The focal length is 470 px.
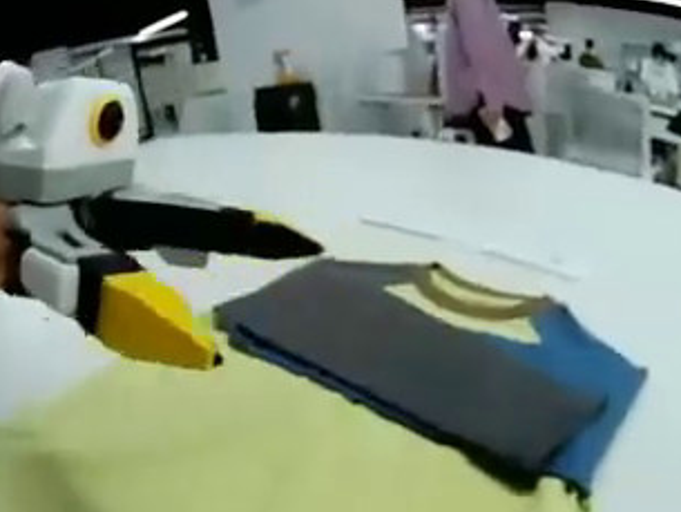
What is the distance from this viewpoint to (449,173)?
2.813 ft

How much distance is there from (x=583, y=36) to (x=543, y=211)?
21.275 feet

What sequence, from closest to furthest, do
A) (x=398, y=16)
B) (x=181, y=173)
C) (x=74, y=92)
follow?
(x=74, y=92) → (x=181, y=173) → (x=398, y=16)

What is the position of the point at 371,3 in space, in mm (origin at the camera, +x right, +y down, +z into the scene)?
(300, -1859, 3129)

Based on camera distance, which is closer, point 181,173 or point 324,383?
point 324,383

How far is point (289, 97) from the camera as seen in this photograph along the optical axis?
9.288ft

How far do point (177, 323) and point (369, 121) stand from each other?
311.5cm

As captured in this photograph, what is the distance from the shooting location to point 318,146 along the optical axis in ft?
3.96

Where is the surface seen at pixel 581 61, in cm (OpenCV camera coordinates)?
(339.9, -282.7, 562.5)

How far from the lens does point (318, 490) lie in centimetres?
23.1

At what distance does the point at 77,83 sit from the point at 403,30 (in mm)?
3732

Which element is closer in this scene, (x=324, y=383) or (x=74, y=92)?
(x=74, y=92)

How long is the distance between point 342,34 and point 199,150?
199.4 centimetres

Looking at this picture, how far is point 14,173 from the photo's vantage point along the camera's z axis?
19.2 cm

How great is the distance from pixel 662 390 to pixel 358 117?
301.9cm

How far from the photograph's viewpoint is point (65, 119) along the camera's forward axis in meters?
0.20

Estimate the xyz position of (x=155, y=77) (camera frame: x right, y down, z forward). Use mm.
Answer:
(-1981, -2138, 4877)

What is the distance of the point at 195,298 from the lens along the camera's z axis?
1.510 feet

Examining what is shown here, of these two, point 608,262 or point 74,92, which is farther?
point 608,262

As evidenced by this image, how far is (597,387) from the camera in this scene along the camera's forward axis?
0.29 metres

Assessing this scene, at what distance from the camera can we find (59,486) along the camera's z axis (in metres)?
0.23

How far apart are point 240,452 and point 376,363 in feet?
0.38

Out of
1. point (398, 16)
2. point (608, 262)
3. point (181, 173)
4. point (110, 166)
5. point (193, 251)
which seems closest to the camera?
point (110, 166)
